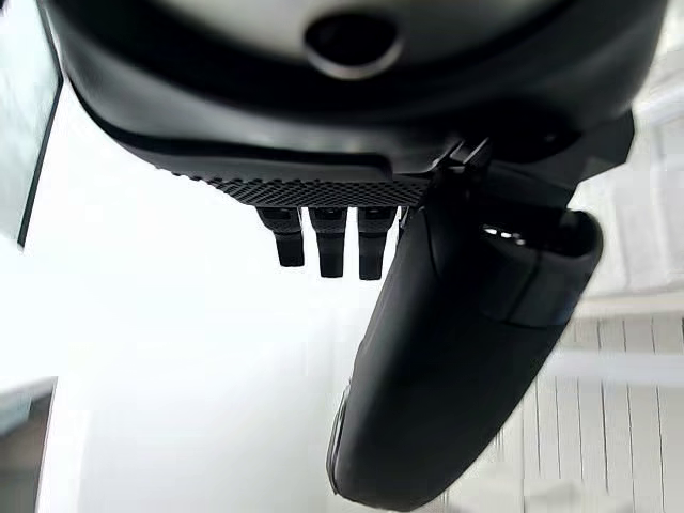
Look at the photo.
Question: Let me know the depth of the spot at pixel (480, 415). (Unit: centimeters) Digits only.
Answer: 8.0

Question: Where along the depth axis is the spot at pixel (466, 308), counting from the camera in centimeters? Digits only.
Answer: 6.4

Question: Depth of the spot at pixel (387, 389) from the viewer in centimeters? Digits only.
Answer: 8.5

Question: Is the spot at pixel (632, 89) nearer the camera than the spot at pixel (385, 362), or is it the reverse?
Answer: spot at pixel (632, 89)

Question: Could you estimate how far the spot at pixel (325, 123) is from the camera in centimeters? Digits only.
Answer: 5.6

